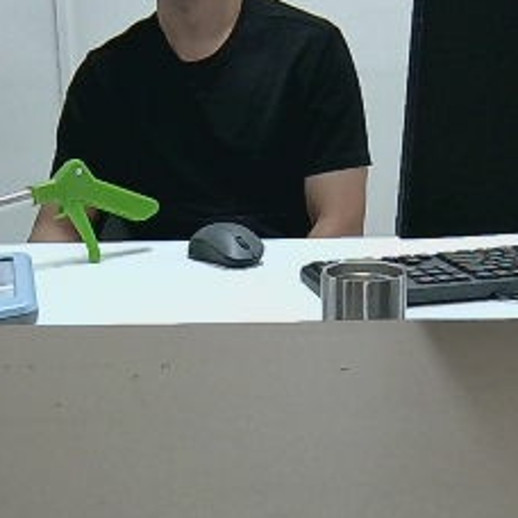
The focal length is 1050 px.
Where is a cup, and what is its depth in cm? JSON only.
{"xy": [357, 287], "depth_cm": 68.7}
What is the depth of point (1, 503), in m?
0.434
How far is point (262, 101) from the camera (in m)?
1.524
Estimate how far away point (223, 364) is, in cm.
59.4
